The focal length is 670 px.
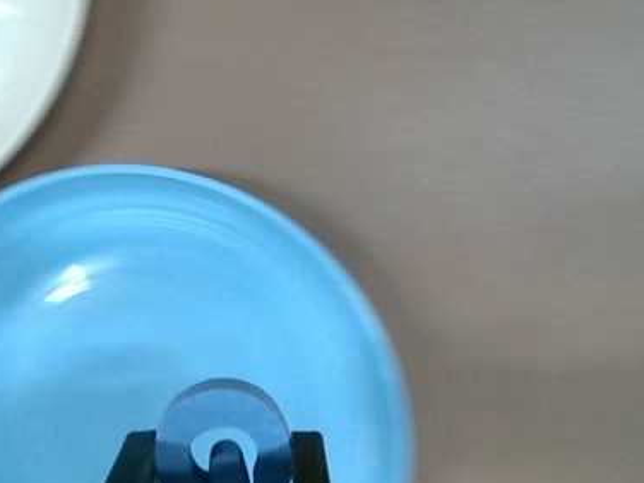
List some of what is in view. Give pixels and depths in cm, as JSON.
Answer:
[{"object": "blue letter", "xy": [208, 420], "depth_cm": 14.4}]

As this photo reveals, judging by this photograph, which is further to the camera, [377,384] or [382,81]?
[382,81]

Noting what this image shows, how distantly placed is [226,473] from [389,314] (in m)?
0.13

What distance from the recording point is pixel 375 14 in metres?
0.26

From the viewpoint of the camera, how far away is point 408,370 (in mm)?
266

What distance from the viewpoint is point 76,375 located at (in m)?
0.25

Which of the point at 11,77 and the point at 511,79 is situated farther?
the point at 511,79

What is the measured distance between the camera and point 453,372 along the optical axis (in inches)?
10.51

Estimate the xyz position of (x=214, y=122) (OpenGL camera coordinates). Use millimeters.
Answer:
(-42, 47, -258)

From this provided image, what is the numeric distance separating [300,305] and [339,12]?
0.374 feet

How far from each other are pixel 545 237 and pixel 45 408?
20.5 cm

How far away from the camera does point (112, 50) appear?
256 mm

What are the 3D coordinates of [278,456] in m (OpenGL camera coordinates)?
(-0.010, -0.047, -0.144)

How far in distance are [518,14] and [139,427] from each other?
215mm

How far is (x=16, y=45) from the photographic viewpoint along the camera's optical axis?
23.9cm

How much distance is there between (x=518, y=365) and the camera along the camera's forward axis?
268 mm

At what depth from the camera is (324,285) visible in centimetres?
23.5
